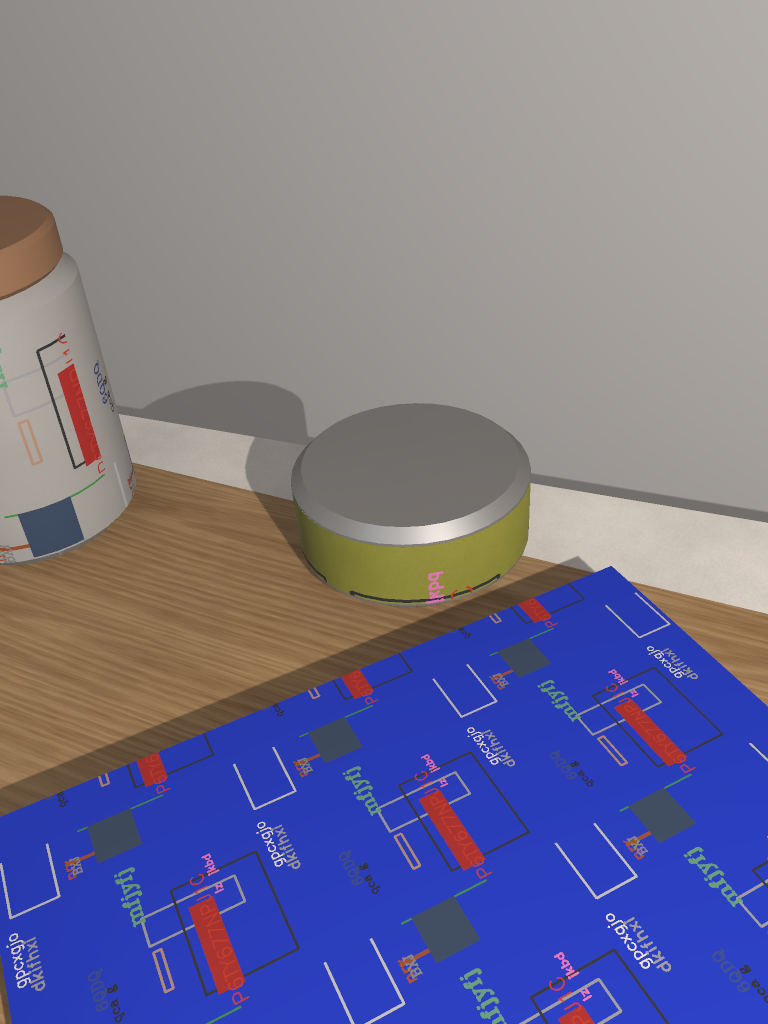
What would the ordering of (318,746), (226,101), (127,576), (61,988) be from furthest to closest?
(226,101)
(127,576)
(318,746)
(61,988)

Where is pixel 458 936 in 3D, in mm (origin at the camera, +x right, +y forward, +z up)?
(17, 214, -97)

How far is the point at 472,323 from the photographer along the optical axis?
0.65 metres

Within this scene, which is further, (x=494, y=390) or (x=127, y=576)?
(x=494, y=390)

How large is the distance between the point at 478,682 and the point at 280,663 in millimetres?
68

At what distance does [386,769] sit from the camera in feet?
0.83

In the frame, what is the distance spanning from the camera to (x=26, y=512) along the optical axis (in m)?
0.33

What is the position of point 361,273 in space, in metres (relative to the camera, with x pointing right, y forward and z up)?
(-0.016, 0.656, 0.168)

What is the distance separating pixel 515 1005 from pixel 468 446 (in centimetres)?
18.5

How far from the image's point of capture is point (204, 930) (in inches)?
8.62

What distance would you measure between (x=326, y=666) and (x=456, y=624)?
4.6 cm

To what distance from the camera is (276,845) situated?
0.773ft

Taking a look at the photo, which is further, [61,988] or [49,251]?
[49,251]

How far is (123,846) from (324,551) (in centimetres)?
11.5

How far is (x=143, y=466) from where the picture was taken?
40.0cm

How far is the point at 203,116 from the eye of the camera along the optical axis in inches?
24.80

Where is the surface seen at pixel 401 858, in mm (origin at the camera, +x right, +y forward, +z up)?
(4, 230, -86)

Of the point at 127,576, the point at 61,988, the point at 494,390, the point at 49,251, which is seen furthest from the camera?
the point at 494,390

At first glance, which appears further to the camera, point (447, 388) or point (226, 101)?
point (447, 388)

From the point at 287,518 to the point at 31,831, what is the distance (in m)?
0.15

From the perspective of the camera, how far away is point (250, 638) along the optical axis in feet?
1.03

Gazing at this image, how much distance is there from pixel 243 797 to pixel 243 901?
30 mm

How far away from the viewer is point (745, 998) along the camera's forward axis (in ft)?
0.65
